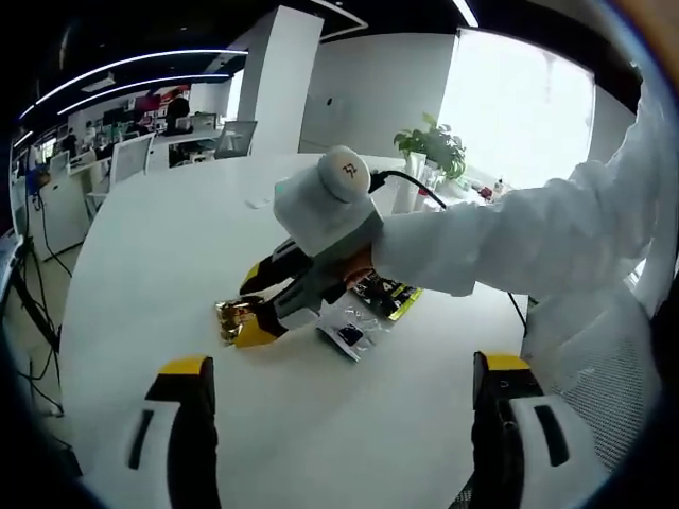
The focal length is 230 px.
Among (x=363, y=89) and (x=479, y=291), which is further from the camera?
(x=363, y=89)

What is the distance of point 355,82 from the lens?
248.8 centimetres

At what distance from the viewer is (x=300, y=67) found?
6.921 feet

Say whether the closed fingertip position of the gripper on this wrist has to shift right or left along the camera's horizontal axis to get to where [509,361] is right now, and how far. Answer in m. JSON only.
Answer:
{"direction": "right", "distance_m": 0.084}

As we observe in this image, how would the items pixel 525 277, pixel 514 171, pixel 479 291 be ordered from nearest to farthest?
pixel 525 277 → pixel 479 291 → pixel 514 171

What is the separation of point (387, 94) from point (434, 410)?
3109 mm

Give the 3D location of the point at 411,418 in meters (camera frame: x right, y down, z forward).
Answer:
(0.064, 0.157, 0.165)

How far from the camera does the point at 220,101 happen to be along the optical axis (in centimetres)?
387.1

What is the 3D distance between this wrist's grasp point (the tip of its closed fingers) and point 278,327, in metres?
0.09

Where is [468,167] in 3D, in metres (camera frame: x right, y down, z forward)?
(1.374, -0.970, 2.076)

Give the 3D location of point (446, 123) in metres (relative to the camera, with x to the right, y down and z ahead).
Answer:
(1.160, -1.494, 2.048)

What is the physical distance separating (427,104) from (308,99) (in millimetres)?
2042

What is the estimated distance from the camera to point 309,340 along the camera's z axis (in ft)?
0.74

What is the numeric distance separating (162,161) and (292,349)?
2255mm

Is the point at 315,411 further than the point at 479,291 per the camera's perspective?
No

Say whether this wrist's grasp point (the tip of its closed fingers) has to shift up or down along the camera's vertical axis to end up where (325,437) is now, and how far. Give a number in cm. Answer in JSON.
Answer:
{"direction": "down", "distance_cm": 10.4}

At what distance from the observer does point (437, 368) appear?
217 mm

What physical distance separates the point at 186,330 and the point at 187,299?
4.9cm

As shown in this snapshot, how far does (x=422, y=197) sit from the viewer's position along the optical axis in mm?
353

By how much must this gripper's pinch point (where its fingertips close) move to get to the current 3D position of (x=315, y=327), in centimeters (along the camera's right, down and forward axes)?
(-3.0, 3.2, 12.0)

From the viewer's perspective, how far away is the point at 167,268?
26.0cm

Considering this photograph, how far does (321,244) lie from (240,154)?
208.8cm

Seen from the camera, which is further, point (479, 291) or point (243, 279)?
point (479, 291)

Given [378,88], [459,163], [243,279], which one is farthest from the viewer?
[378,88]

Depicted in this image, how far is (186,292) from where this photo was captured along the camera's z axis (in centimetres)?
23.8

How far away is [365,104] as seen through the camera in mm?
2541

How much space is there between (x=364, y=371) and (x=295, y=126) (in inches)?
123.62
